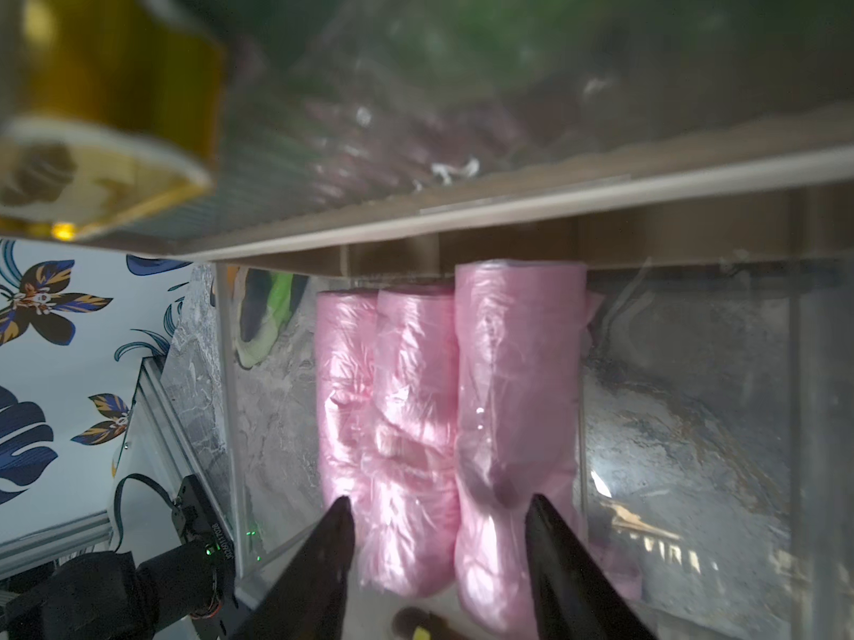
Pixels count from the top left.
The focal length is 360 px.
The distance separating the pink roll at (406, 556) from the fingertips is 2.9cm.
